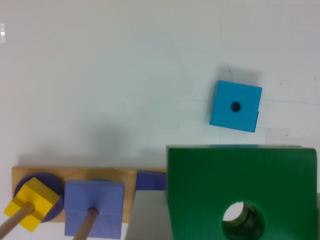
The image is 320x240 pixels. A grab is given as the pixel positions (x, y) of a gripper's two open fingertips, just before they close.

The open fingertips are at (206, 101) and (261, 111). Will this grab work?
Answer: Yes

